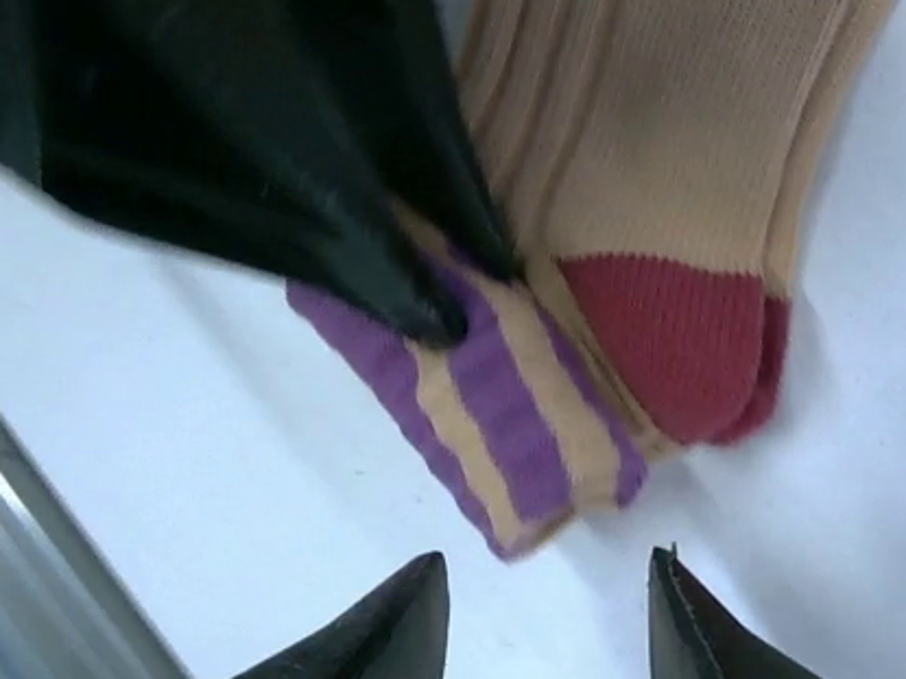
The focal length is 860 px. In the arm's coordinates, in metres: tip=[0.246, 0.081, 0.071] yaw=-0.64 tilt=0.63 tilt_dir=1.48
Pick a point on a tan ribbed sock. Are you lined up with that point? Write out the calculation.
Tan ribbed sock: at (656, 90)
Where the gripper would land, going straight down: (591, 522)
Error right in the picture ≈ 0.000 m
Error up in the picture ≈ 0.081 m
Picture right, in the arm's axes = (cos(yaw), sin(yaw)) = (cos(-0.64), sin(-0.64)) = (0.802, -0.597)
Picture up, in the arm's axes = (-sin(yaw), cos(yaw)) = (0.597, 0.802)
Move = error right * picture right + error up * picture up = 0.000 * (0.802, -0.597) + 0.081 * (0.597, 0.802) = (0.048, 0.065) m
New position = tip + move = (0.246, 0.081) + (0.048, 0.065) = (0.294, 0.146) m
Length of the move = sqrt(0.048^2 + 0.065^2) = 0.081 m
Lined up (within 0.02 m)? 0.081 >= 0.02, so no
